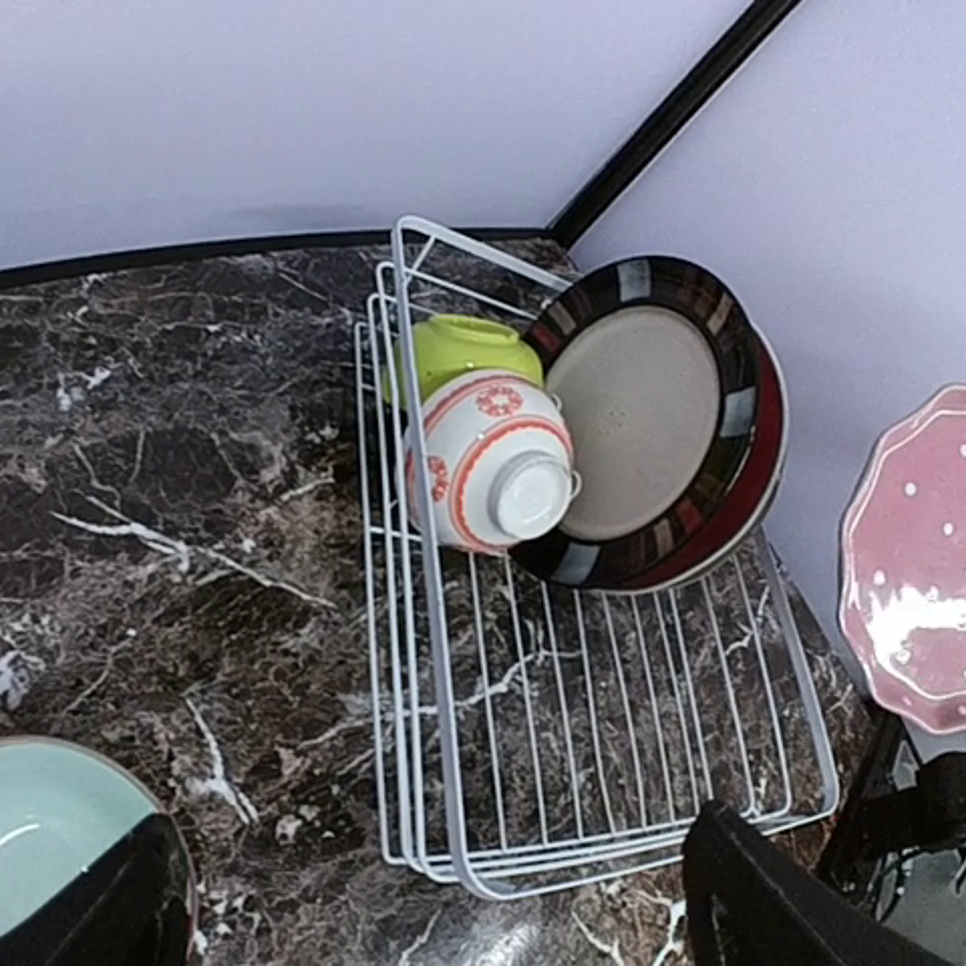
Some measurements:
Sweeping your eyes across from the right edge, would the plate at (958, 592) be seen after or before the midpoint?

before

If an object at the centre and the plate at (958, 592) were listed from right to left, would the plate at (958, 592) be listed after or before the centre object?

before

